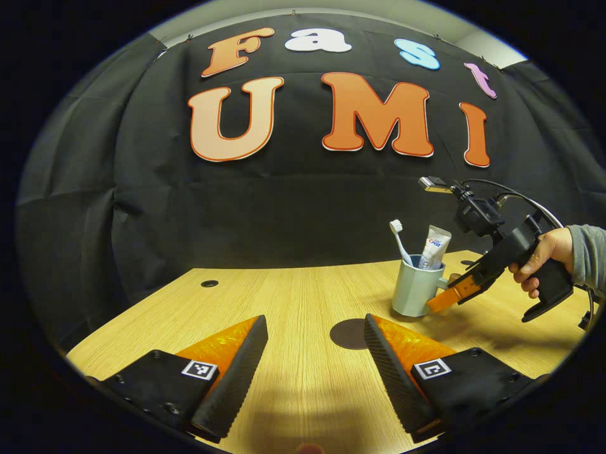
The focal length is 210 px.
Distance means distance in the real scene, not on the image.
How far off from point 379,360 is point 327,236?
1.711ft

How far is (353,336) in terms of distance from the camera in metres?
0.294

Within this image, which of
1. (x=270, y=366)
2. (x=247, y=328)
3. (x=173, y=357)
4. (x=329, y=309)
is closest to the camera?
(x=173, y=357)

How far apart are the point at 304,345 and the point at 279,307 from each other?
0.476ft

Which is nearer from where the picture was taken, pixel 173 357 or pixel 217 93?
pixel 173 357

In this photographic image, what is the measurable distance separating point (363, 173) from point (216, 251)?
536mm

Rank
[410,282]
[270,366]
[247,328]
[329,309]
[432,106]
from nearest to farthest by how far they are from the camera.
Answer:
[247,328] < [270,366] < [410,282] < [329,309] < [432,106]

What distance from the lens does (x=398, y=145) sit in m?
0.530

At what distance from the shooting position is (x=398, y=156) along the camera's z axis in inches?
21.42

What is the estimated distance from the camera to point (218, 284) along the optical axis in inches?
20.67

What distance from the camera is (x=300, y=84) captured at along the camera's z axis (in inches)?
18.47

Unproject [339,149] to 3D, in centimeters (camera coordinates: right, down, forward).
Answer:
(10.0, -25.1, 53.0)

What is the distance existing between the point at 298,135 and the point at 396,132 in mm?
307

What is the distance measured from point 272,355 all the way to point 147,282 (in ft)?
1.807

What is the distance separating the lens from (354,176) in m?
0.558

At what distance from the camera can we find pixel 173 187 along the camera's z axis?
0.548 metres

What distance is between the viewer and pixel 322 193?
0.569 meters

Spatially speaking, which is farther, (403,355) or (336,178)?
(336,178)

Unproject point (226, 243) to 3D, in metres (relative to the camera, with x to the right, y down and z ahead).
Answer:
(-0.244, 0.059, 0.606)

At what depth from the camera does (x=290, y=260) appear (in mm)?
625

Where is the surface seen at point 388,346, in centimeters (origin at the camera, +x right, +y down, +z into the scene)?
(4.7, 7.7, 8.8)

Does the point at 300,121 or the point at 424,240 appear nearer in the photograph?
the point at 300,121

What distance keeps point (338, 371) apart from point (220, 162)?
2.041 feet
